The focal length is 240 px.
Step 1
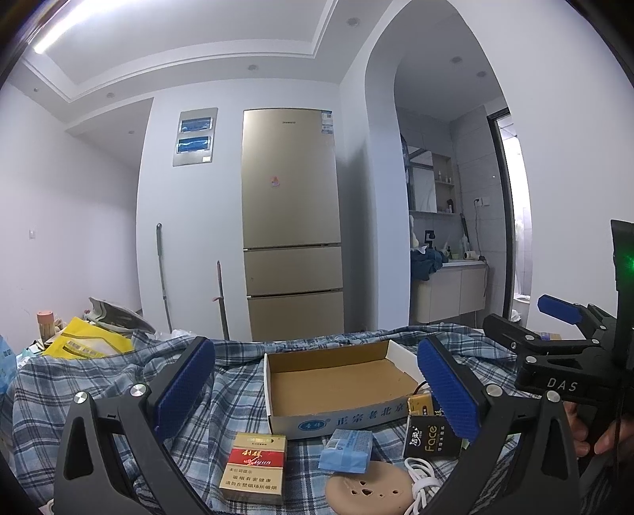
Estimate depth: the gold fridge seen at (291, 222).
1.26 m
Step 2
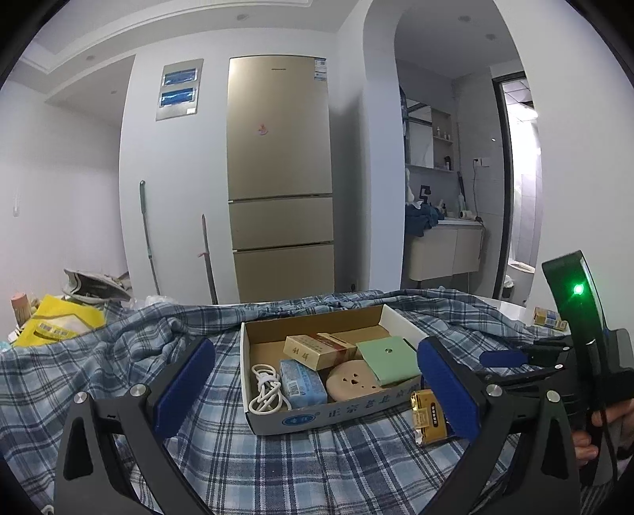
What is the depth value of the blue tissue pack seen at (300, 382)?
0.25 m
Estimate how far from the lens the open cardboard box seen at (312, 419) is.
0.20 m
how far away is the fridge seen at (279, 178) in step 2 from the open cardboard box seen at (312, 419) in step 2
1.11 m
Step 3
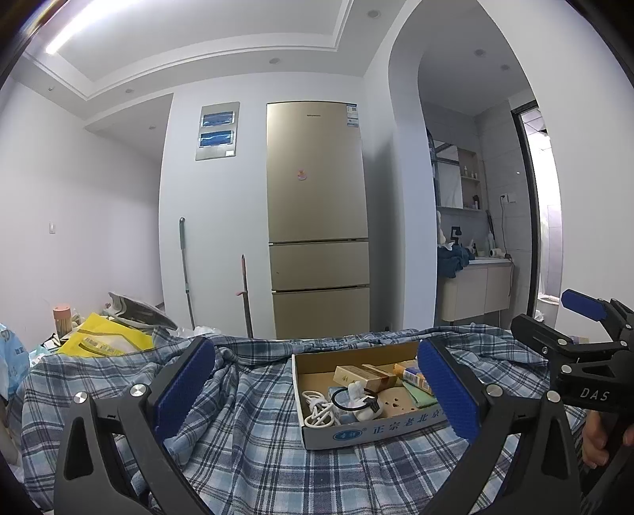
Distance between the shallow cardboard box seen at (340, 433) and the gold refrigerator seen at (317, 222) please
1.11 m
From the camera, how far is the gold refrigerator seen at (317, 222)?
1.24 m
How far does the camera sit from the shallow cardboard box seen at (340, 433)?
0.21 m
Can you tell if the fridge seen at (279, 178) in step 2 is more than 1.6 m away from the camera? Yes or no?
no
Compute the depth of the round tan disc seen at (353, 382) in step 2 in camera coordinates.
0.27 m
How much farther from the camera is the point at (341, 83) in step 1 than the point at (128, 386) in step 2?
1.50 m
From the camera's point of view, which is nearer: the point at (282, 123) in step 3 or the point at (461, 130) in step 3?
the point at (282, 123) in step 3
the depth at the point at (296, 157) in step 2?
1.12 m
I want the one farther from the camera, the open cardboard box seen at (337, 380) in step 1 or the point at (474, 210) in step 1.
the point at (474, 210) in step 1
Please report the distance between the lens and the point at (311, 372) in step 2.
0.27 m
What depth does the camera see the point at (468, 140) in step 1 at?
1.83 m
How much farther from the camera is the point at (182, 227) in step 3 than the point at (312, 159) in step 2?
0.48 m
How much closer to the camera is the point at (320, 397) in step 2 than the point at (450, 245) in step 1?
1.81 m
